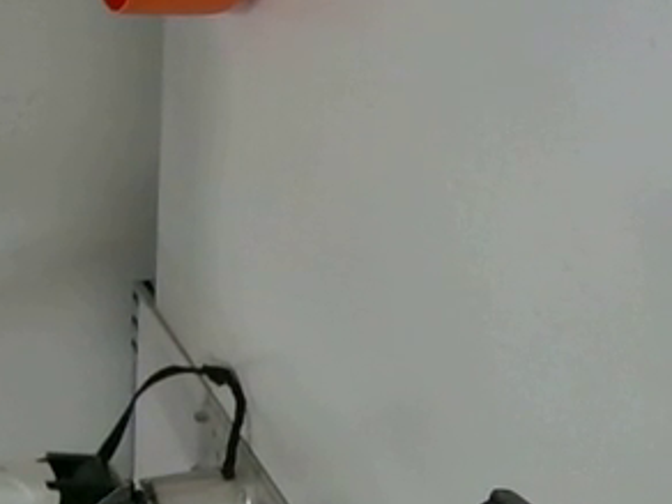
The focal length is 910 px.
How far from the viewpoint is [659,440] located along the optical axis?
1.122 ft

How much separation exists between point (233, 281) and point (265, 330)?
0.232ft

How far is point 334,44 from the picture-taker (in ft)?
1.84

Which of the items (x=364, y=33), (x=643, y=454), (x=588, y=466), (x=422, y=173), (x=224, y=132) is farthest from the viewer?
(x=224, y=132)

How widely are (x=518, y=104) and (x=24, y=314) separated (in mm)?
723

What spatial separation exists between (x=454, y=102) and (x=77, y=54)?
1.837 ft

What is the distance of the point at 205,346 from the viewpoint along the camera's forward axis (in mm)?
813

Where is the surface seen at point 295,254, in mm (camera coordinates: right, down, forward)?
(-28, 3, 630)

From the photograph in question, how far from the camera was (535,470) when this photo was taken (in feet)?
1.34

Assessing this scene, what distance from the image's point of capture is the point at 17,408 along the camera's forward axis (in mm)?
1022

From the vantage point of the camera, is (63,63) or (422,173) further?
(63,63)

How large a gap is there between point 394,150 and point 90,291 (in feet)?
1.95

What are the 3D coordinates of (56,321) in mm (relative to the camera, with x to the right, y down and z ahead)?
(-312, 78, 1003)

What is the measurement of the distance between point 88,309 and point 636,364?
771 mm

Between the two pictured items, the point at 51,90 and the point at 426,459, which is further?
the point at 51,90

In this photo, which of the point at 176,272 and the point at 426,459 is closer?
the point at 426,459

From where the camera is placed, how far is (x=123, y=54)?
923 millimetres

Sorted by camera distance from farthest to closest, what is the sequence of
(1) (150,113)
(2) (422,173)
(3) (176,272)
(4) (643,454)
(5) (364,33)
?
(1) (150,113) → (3) (176,272) → (5) (364,33) → (2) (422,173) → (4) (643,454)

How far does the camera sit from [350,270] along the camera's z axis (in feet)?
1.84

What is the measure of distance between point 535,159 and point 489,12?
0.244 ft

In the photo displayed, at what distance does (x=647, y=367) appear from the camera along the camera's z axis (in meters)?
0.35

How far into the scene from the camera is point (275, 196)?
656 millimetres

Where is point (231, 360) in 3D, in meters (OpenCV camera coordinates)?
(-0.089, 0.092, 0.760)
